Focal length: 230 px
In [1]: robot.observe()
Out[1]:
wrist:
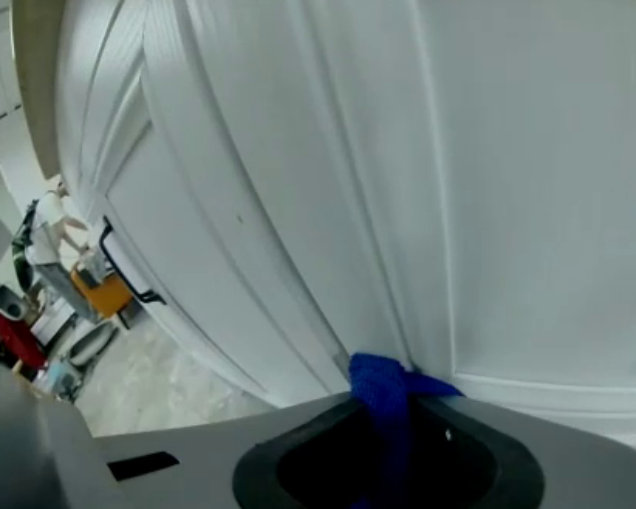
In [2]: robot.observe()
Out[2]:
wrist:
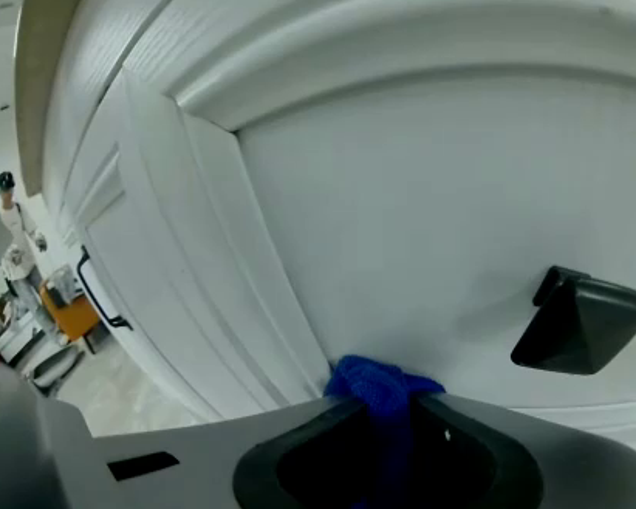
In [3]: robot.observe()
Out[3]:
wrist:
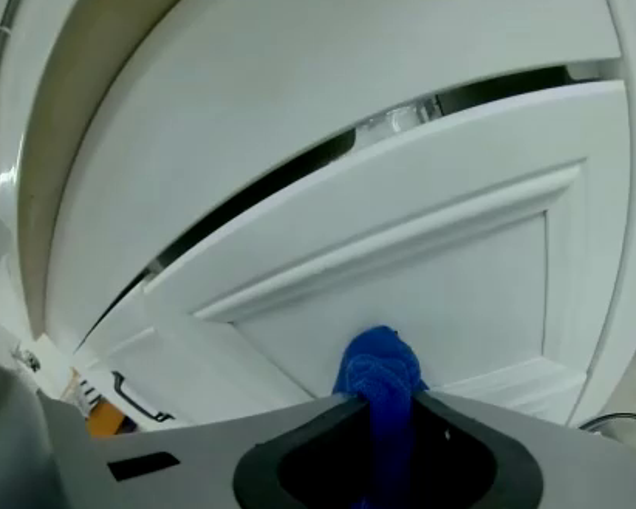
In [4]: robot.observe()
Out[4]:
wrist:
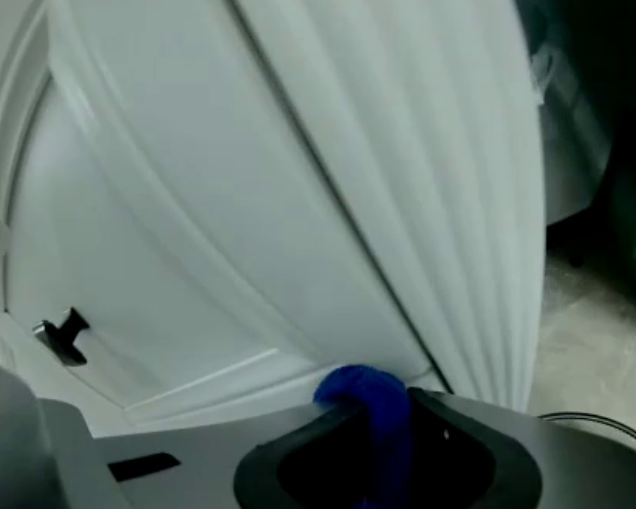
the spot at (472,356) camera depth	9 cm
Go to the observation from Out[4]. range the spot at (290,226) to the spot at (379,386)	7 cm
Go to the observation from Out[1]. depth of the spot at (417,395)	8 cm
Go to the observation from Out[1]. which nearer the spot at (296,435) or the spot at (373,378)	the spot at (296,435)
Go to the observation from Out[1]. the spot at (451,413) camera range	6 cm
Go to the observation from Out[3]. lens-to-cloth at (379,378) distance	9 cm
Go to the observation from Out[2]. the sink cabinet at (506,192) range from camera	4 cm
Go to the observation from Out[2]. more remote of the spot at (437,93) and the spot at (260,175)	the spot at (260,175)
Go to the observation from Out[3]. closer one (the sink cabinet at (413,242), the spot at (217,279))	the sink cabinet at (413,242)
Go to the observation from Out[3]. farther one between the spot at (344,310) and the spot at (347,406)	the spot at (344,310)
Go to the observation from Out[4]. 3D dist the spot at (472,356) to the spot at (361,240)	8 cm
